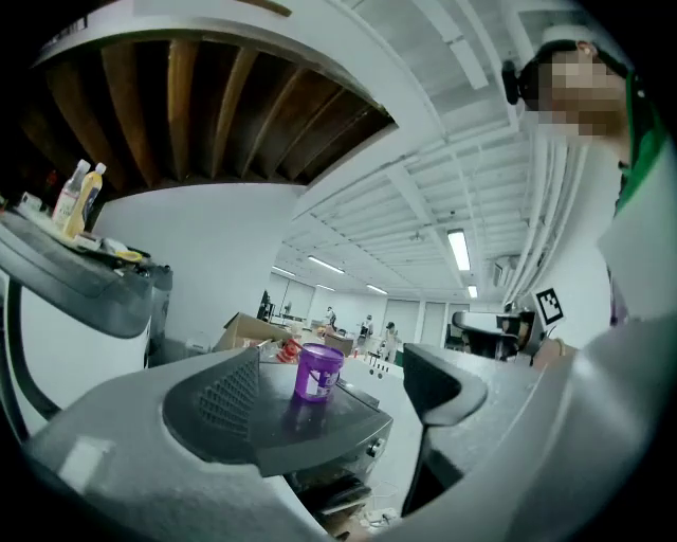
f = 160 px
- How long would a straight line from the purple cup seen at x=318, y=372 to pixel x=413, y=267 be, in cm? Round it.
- approximately 398 centimetres
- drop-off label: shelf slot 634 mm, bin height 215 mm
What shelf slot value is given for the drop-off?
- 634 mm
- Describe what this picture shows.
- A fisheye view from a gripper shows its jaws near a plastic container on a dark surface, in a white-ceilinged room with several people in it.
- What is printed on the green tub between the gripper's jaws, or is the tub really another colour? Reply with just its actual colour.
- Purple
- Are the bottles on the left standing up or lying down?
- The bottles are standing upright.
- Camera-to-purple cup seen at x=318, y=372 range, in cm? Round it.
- approximately 47 centimetres
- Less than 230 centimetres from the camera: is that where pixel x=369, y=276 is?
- no
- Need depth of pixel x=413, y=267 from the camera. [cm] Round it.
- approximately 388 centimetres
